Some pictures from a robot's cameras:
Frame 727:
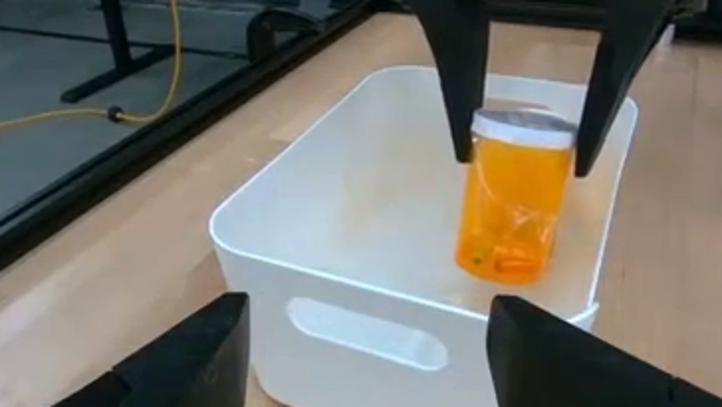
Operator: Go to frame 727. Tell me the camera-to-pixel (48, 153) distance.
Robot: 232.5 centimeters
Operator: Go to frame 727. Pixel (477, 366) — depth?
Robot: 20.3 centimeters
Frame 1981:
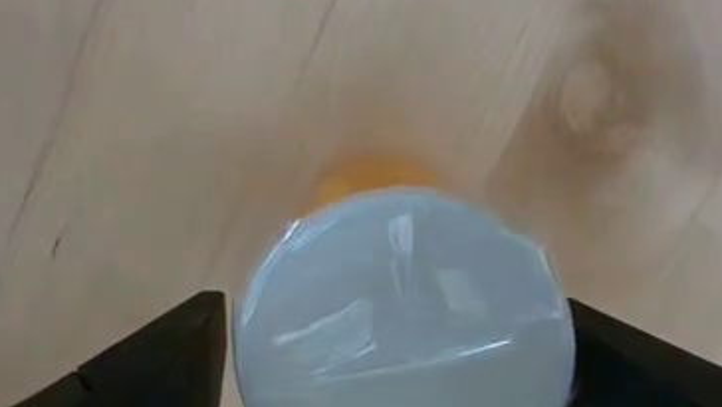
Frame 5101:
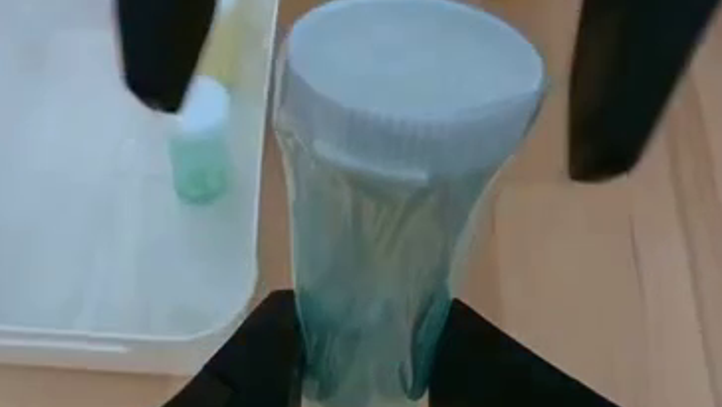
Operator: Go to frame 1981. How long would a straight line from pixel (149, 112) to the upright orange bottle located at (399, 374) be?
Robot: 8.5 centimeters
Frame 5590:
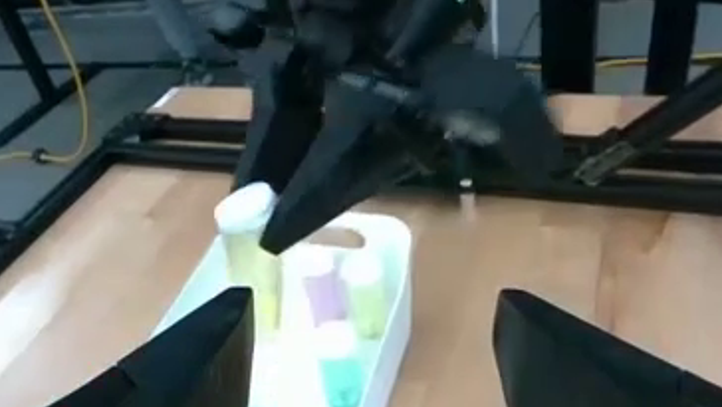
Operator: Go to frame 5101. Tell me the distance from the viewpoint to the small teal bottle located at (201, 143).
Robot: 25.2 centimeters
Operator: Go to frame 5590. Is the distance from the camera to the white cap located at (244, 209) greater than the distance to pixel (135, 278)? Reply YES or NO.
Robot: NO
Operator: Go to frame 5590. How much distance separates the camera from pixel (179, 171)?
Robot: 70.6 centimeters
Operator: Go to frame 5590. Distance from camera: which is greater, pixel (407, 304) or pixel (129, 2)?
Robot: Pixel (129, 2)
